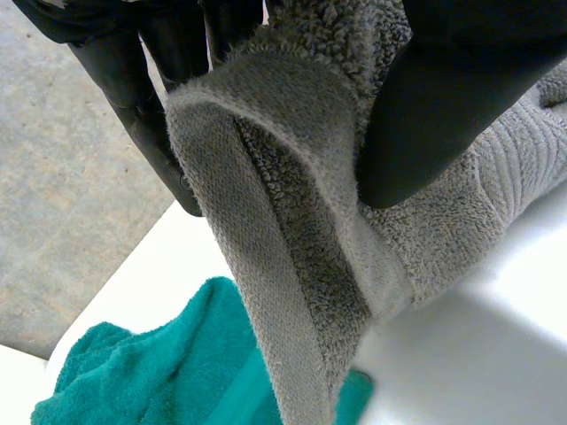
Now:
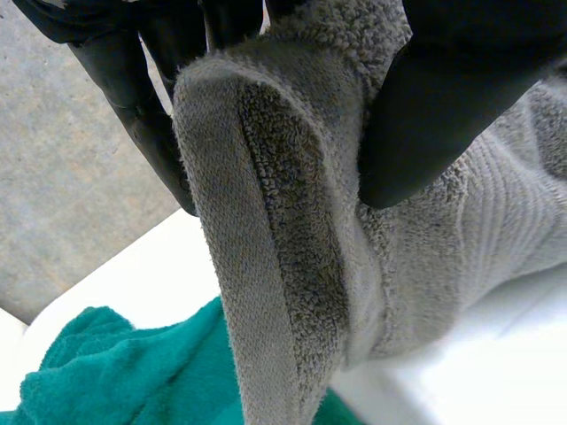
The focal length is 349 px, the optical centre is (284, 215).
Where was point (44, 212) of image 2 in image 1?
[31, 246]
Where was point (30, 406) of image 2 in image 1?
out of view
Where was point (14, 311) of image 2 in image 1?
[32, 350]
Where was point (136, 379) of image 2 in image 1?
[136, 383]
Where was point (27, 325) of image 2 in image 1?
[47, 360]
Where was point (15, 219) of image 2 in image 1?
[4, 260]
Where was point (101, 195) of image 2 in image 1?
[83, 216]
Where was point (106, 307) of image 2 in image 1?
[104, 323]
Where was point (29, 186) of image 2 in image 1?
[8, 224]
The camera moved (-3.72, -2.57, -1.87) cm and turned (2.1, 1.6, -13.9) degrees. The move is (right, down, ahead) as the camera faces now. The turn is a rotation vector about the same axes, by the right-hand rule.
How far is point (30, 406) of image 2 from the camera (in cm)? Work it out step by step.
Same point in image 1: out of view, so can't triangulate
Depth by eye ≈ 30.9 cm
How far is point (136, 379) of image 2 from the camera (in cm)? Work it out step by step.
Same point in image 1: (136, 383)
Lens distortion: small
Corrected for the turn = (136, 383) rotated by (-2.1, -1.6, 13.9) degrees = (83, 358)
Disparity in x = 83 - 136 = -53 px
Pixels from centre = 83 - 284 = -201 px
Depth = (focal length × move right - pixels from centre × move ahead) / disparity = (349 × (-3.72) - (-201) × (-1.87)) / (-53) = (-1298.28 - 375.87) / (-53) = -1674.15 / (-53) = 31.6 cm
